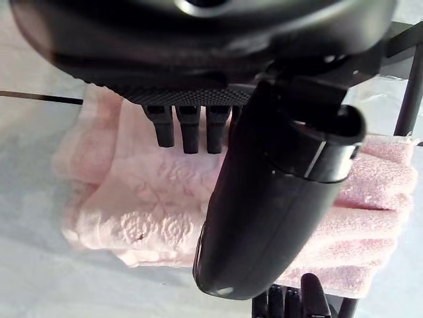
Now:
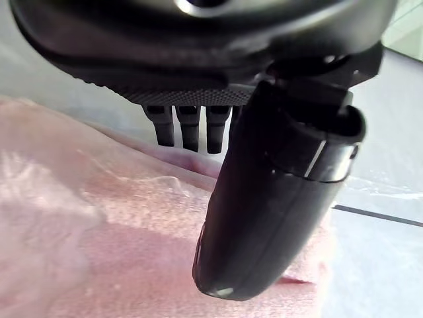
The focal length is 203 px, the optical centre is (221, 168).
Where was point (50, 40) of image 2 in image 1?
on the gripper
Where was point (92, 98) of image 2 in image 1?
hidden
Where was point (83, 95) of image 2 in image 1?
hidden
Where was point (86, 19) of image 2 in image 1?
on the gripper
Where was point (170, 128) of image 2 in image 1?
on the gripper
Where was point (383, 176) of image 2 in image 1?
out of view
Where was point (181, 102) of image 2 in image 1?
on the gripper
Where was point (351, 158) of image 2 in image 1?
on the gripper
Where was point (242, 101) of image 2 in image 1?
on the gripper
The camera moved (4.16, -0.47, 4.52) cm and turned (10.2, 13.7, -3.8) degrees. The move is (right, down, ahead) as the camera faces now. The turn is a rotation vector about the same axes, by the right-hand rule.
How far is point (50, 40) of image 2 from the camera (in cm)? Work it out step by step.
In image 1: it moves with the camera, so can't triangulate
Depth by eye: about 4.3 cm
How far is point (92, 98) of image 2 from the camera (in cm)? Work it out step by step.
In image 1: hidden, so can't triangulate
Depth by eye: about 22.5 cm
